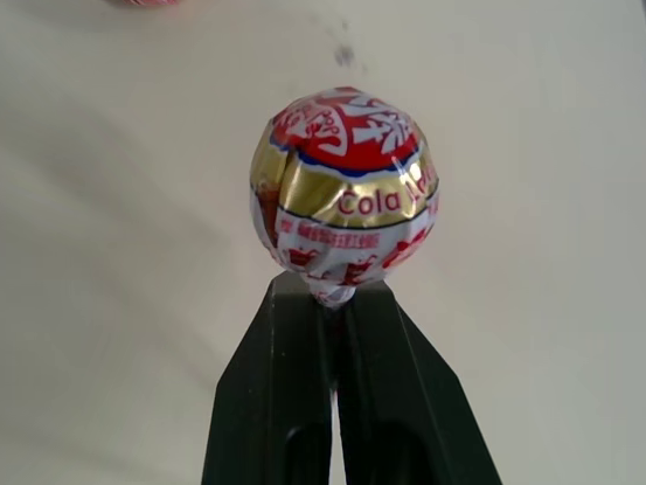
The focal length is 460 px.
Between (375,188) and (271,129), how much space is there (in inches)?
0.75

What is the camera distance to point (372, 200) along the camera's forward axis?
6.4 cm

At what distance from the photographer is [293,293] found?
77 mm

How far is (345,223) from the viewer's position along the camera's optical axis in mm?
64

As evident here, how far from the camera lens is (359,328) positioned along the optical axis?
7.1cm

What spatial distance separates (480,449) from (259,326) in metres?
0.04

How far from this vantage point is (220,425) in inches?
2.38

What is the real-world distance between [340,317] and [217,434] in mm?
26

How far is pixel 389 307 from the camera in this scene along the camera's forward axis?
0.07 meters

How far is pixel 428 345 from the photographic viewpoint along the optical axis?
2.79 inches

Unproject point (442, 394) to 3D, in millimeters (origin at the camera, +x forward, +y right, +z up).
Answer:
(64, 16, -21)

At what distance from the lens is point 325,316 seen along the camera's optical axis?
2.95 inches

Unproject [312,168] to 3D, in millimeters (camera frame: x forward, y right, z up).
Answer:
(64, -2, 10)

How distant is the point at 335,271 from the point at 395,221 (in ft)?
0.04

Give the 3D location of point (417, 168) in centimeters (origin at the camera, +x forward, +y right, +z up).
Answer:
(6.7, 1.4, 1.1)

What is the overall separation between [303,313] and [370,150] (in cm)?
2.7

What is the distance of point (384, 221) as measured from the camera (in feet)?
0.21
